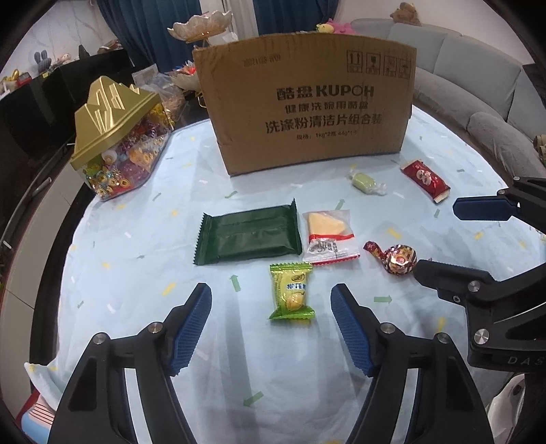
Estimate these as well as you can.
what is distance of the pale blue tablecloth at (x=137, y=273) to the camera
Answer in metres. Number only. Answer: 0.177
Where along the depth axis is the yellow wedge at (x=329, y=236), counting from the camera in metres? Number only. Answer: 0.163
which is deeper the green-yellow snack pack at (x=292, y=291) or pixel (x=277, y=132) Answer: pixel (x=277, y=132)
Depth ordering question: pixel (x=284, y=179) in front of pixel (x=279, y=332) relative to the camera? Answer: nope
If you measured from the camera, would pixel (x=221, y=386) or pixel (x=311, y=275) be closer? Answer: pixel (x=221, y=386)
